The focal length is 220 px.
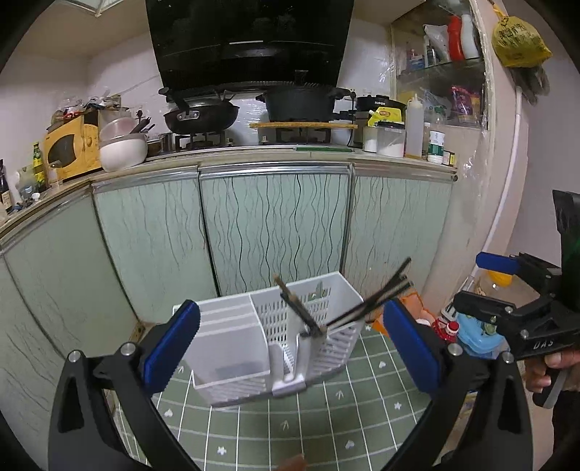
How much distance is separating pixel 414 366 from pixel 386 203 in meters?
0.674

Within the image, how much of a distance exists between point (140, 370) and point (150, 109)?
4.527 ft

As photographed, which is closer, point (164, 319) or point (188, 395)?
point (188, 395)

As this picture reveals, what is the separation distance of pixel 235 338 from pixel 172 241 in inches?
22.36

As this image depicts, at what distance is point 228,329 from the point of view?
0.747ft

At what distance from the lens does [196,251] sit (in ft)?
2.300

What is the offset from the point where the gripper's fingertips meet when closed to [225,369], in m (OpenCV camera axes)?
(-0.084, 0.132, 0.117)

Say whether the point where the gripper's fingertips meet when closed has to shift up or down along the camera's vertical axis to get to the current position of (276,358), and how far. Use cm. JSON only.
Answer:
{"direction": "down", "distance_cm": 11.0}

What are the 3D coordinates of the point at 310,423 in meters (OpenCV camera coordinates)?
(0.032, 0.287, 0.262)

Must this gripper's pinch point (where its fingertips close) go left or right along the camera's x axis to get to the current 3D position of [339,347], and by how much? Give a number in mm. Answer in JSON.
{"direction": "right", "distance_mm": 71}

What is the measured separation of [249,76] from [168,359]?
1177mm

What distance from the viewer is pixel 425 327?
0.077 metres

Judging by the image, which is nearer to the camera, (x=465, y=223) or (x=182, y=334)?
(x=182, y=334)

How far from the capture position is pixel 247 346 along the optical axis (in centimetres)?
23.8

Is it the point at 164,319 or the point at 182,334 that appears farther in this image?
the point at 164,319

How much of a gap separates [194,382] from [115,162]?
0.692 metres

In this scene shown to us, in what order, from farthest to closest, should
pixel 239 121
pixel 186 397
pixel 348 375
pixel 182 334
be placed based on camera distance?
pixel 239 121 → pixel 348 375 → pixel 186 397 → pixel 182 334

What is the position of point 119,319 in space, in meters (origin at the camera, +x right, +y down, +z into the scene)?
(-0.723, 0.331, 0.695)

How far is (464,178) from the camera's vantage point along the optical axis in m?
0.597

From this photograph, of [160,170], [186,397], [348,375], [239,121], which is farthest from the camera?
[239,121]

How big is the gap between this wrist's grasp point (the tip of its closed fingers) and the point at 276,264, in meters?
0.624

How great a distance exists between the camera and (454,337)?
542 mm

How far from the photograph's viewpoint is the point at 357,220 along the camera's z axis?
0.687 metres

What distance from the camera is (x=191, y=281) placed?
0.754 meters

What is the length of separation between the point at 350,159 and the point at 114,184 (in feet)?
2.530

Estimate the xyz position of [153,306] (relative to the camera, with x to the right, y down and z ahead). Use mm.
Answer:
(-592, 283, 804)

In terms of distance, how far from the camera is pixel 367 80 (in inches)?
37.39
